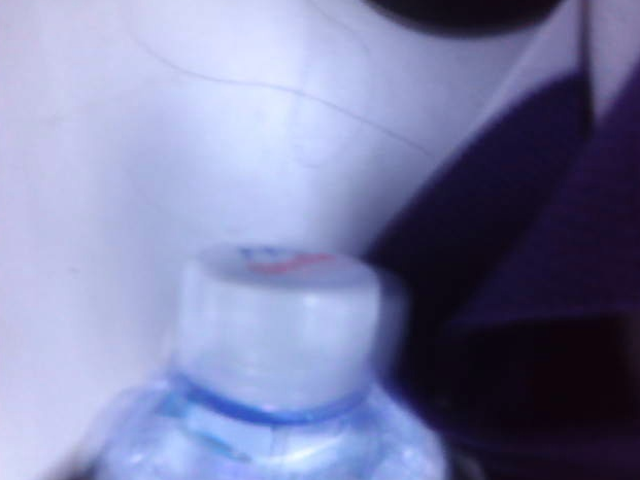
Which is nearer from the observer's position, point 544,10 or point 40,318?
point 544,10

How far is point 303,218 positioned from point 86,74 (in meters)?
0.061

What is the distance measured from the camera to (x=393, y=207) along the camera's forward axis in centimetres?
10.2

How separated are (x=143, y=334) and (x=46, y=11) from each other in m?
0.080

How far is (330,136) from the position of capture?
10.2 cm

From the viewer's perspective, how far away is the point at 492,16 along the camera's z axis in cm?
9.1

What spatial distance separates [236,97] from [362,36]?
0.099 ft

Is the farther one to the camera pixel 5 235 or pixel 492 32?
pixel 5 235

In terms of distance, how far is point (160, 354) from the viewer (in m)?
0.119

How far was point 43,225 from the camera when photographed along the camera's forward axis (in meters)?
0.120

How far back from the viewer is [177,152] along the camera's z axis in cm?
10.9

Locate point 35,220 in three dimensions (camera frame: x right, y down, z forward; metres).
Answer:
(-0.072, -0.005, 0.120)

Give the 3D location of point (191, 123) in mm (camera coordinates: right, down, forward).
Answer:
(-29, -27, 108)

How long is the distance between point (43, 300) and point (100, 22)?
7.1cm

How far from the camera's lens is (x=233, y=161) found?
107 millimetres

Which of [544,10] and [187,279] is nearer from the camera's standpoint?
[544,10]

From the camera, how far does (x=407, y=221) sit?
0.333ft

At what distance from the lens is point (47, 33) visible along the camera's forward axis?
4.36 inches

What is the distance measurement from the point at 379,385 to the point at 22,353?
0.316 feet

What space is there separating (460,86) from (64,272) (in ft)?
0.344

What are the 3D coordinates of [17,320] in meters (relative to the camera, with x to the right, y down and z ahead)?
(-0.081, 0.022, 0.126)
